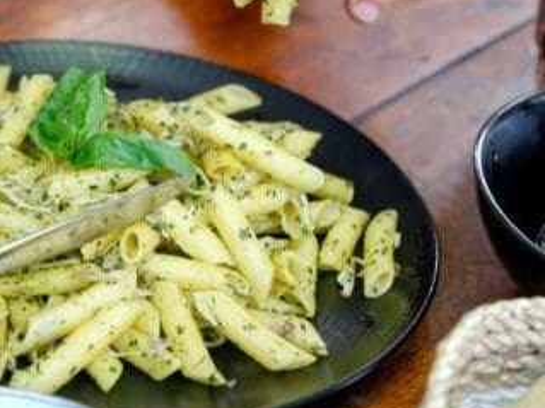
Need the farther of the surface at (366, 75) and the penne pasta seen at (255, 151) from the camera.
The surface at (366, 75)
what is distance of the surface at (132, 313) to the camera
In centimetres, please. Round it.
Approximately 72 cm
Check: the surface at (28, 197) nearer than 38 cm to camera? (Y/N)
N
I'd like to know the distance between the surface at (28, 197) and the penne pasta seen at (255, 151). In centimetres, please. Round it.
Approximately 9 cm
